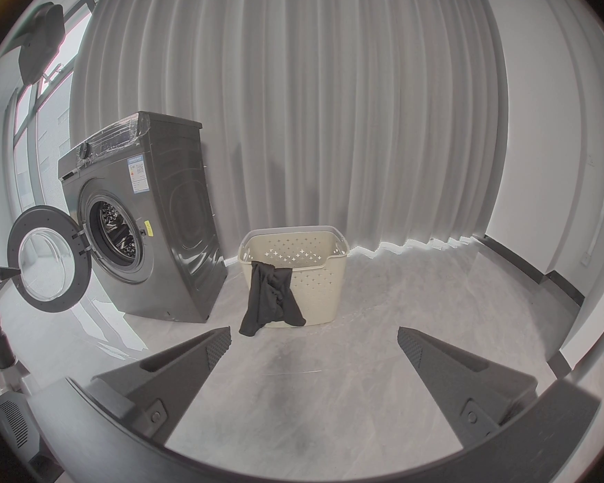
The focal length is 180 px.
Of pixel (464, 321) and pixel (373, 245), the one with the larger depth is pixel (373, 245).
The camera sees pixel (352, 389) at a depth of 18.6 inches.
The image puts pixel (302, 110) at a depth of 32.1 inches.
